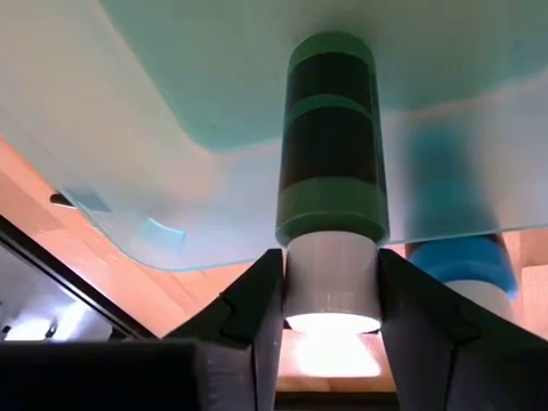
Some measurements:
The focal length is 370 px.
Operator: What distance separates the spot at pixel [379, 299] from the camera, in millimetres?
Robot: ~94 mm
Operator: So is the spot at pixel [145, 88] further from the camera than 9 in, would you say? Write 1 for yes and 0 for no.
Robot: 0
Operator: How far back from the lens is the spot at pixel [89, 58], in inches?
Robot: ~6.8 in
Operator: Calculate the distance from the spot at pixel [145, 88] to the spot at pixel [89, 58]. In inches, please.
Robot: ~1.0 in
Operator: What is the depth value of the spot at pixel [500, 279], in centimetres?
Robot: ~11.1 cm
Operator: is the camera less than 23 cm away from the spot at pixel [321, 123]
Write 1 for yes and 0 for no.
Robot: 1
